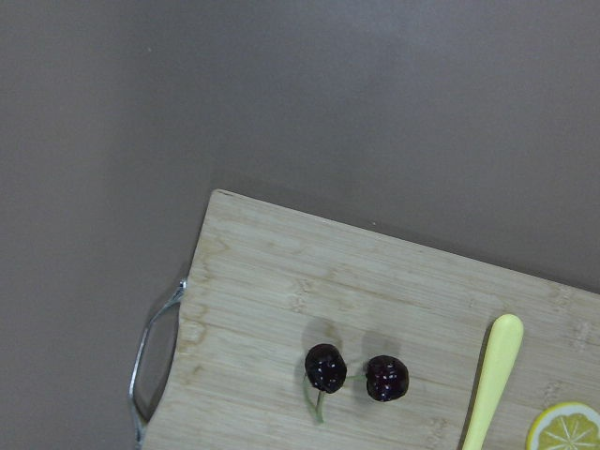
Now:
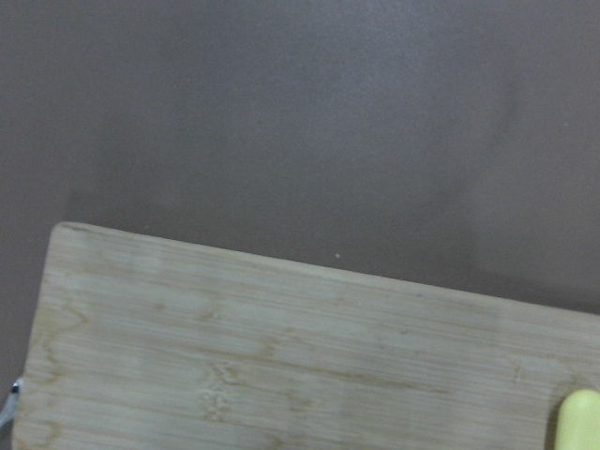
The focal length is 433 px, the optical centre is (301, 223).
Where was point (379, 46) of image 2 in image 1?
[414, 92]
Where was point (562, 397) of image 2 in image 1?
[496, 318]
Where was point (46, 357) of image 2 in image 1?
[203, 267]
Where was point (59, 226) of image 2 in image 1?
[216, 191]
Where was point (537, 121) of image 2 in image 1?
[507, 151]
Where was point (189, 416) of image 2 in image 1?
[283, 308]
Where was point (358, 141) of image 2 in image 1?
[394, 153]
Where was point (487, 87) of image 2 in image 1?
[479, 126]
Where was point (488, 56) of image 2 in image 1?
[483, 106]
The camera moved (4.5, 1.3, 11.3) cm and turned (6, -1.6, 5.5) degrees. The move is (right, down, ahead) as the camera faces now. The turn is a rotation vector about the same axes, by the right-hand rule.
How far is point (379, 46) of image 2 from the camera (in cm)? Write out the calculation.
Match in image 1: (414, 92)
Lens distortion: small
Corrected for the turn = (414, 92) rotated by (-6, 1.6, -5.5) degrees = (413, 129)
Shift in y = 129 - 46 = 83 px
Pixels from centre = 129 - 223 = -94 px
Depth = (focal length · move down - pixels from centre · move ahead) / shift = (433 · 1.3 - (-94) · 11.3) / 83 = (562.9 - (-1062.2)) / 83 = 1625.1 / 83 = 19.6 cm
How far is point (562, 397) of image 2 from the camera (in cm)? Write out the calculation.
Match in image 1: (496, 318)
Lens distortion: small
Corrected for the turn = (496, 318) rotated by (-6, 1.6, -5.5) degrees = (527, 348)
Shift in y = 348 - 397 = -49 px
Pixels from centre = 348 - 223 = 125 px
Depth = (focal length · move down - pixels from centre · move ahead) / shift = (433 · 1.3 - 125 · 11.3) / (-49) = (562.9 - 1412.5) / (-49) = -849.6 / (-49) = 17.3 cm
